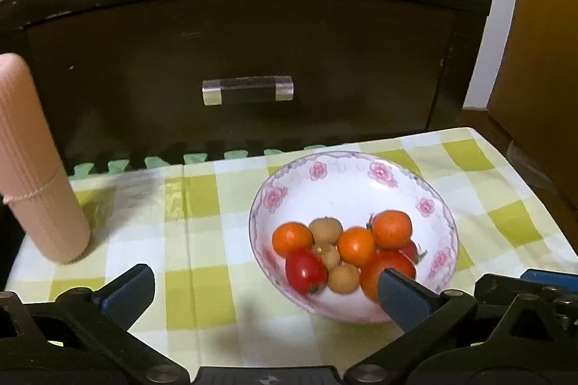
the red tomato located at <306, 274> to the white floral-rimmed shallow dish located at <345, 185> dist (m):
0.13
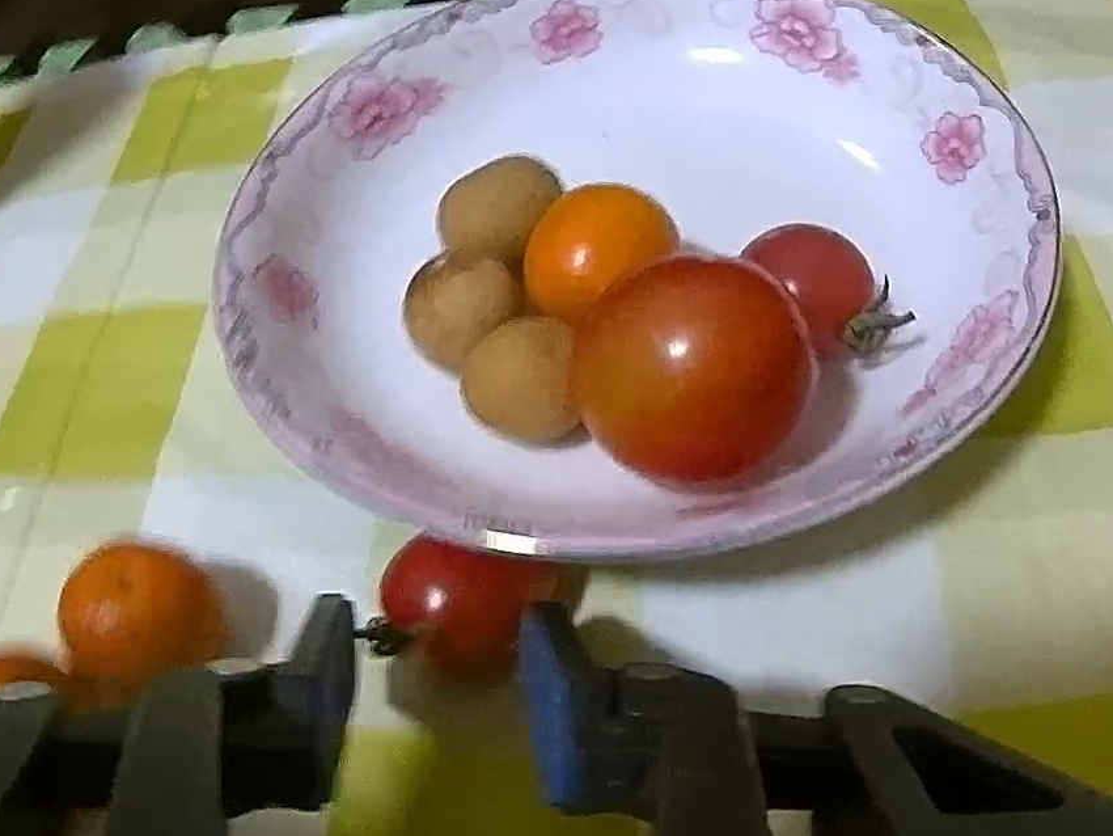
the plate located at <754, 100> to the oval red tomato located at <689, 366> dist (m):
0.12
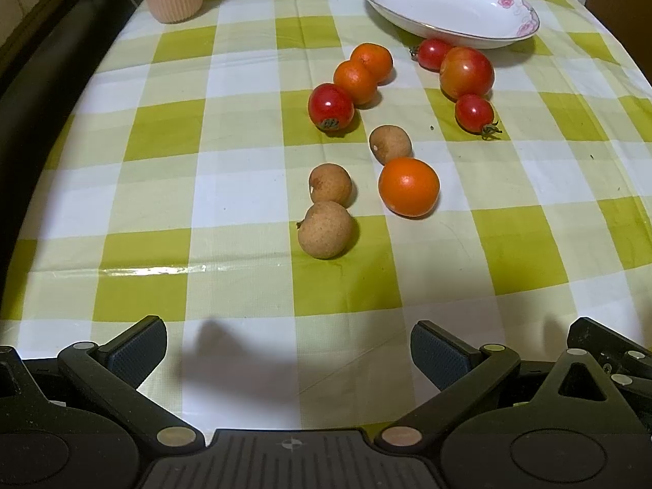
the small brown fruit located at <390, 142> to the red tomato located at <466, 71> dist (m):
0.09
